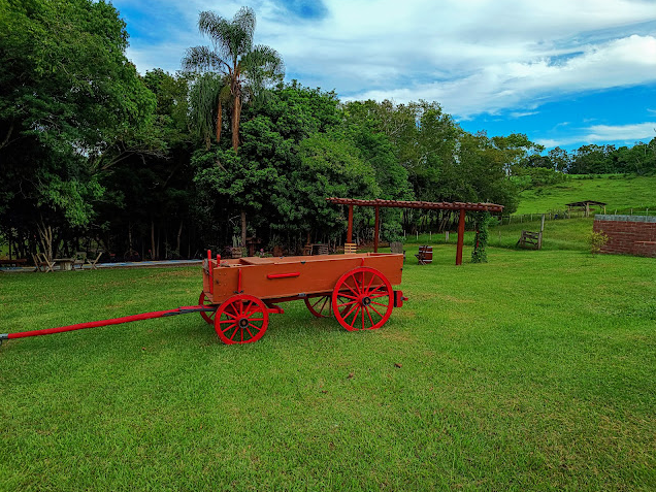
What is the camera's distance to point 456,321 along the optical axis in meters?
5.99

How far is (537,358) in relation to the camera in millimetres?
4374

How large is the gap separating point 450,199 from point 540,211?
11525mm

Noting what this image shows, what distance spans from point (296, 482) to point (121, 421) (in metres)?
1.70

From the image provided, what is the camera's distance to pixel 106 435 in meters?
3.01

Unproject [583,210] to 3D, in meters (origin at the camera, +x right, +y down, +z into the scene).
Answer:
(23.70, -3.26, 35.07)

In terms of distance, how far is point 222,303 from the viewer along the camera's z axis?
16.0 ft

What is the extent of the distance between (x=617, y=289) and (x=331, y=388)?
697 cm

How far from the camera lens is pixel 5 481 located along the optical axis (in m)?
2.52

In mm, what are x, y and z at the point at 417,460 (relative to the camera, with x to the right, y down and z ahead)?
(630, 1517, 2672)

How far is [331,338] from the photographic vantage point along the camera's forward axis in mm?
5221

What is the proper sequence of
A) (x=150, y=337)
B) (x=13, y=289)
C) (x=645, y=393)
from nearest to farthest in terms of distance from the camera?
(x=645, y=393) < (x=150, y=337) < (x=13, y=289)

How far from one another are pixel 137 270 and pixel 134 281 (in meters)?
2.98

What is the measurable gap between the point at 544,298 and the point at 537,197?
46.4 metres

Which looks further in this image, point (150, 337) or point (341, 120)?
point (341, 120)

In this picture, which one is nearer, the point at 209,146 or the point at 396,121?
the point at 209,146

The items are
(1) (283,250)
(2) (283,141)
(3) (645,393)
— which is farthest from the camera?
(1) (283,250)

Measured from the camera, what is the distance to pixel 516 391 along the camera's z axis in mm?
3602

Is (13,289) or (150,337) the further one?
(13,289)

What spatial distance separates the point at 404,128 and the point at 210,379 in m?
28.9

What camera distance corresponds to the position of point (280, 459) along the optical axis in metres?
2.70

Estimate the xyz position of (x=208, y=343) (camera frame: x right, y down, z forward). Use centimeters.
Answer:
(-163, 134, 515)

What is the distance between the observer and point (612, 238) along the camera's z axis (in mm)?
14089
